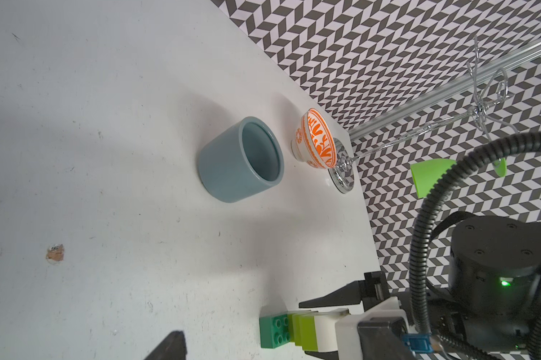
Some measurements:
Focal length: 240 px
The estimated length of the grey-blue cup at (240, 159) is 10.2 centimetres.
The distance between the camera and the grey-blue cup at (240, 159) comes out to 24.5 centimetres.
